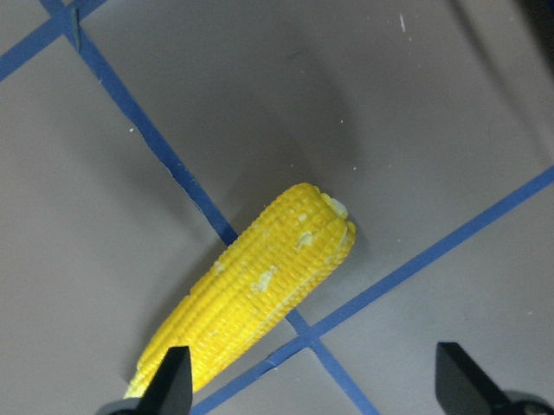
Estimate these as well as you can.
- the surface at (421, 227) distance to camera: 0.262 meters.
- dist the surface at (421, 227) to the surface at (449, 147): 0.054 meters.
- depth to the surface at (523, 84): 0.244 meters.
